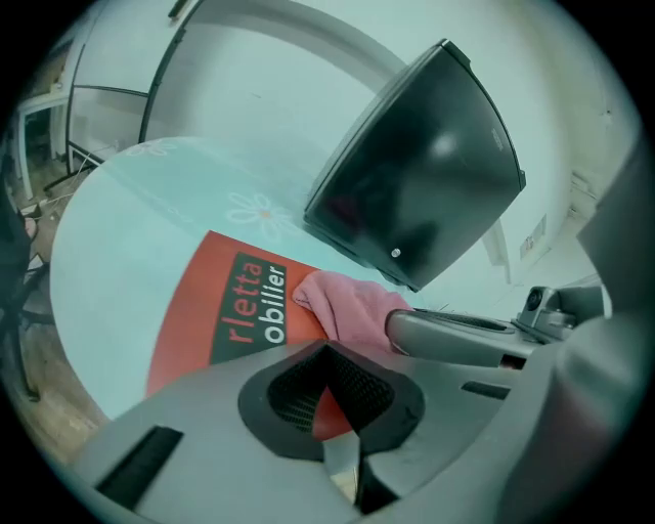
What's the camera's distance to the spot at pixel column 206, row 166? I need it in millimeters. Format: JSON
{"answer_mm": 262}
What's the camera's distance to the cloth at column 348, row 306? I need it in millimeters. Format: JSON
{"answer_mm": 134}
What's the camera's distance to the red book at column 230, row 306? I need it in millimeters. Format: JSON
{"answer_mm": 100}
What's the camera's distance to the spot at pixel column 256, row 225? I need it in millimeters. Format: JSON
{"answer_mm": 236}
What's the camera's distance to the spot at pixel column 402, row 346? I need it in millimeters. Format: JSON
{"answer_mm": 93}
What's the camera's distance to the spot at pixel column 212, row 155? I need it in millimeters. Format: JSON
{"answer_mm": 312}
